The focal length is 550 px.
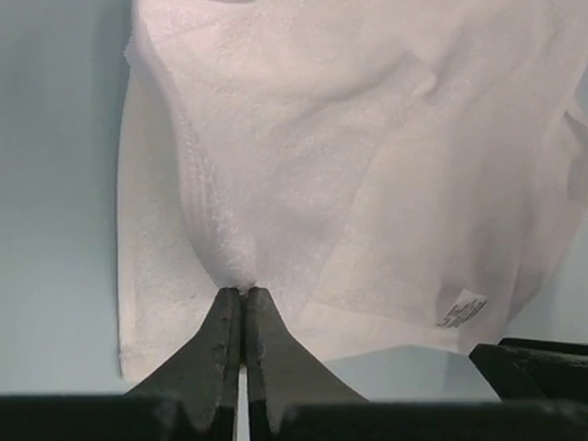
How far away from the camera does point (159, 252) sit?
0.263 metres

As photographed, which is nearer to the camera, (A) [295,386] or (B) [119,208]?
(A) [295,386]

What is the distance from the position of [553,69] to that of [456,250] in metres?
0.144

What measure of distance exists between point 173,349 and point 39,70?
14.7 centimetres

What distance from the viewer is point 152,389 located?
0.078m

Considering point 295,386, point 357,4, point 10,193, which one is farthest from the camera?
point 357,4

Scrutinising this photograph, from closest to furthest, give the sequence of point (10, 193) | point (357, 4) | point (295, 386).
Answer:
point (295, 386) → point (10, 193) → point (357, 4)

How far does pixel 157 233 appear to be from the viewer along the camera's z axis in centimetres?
26.1

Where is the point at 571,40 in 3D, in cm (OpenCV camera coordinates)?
(19.0, -12.4, 38.8)

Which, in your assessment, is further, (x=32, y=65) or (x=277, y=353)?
(x=32, y=65)

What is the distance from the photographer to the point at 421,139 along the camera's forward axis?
1.099 ft

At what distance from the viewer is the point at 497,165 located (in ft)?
1.209

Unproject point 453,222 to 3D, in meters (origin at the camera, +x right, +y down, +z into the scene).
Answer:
(0.101, 0.001, 0.353)

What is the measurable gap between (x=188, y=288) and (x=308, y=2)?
0.159 m

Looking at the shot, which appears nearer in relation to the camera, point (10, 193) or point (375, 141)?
point (10, 193)

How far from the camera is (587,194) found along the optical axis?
1.354ft

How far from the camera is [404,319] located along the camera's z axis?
0.340 m

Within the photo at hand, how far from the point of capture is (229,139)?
0.259 metres

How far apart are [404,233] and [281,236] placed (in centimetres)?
9.2

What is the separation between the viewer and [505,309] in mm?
384

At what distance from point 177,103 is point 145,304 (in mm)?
98

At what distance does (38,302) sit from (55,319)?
0.037ft

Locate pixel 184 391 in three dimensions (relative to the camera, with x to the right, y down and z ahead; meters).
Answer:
(-0.016, 0.025, 0.077)
